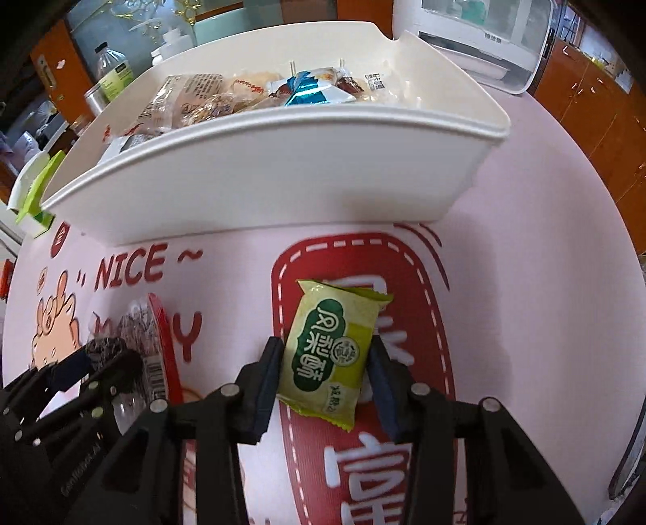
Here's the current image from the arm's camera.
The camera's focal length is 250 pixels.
From where this photo was taken, how far away is the surface at (337, 376)?
104 millimetres
Judge whether the surface at (370, 438) lies more than 47 millimetres away from the camera.
Yep
Find which of the surface at (420, 123) and the surface at (522, 251) lies farther from the camera.
The surface at (522, 251)
What's the camera depth reading for the surface at (435, 307)?
133 millimetres
What's the length of the vector from the surface at (420, 123) to the surface at (337, 376)?
110 millimetres
In terms of depth, which comes first from the camera: the surface at (221, 392) or the surface at (228, 264)?
The surface at (221, 392)
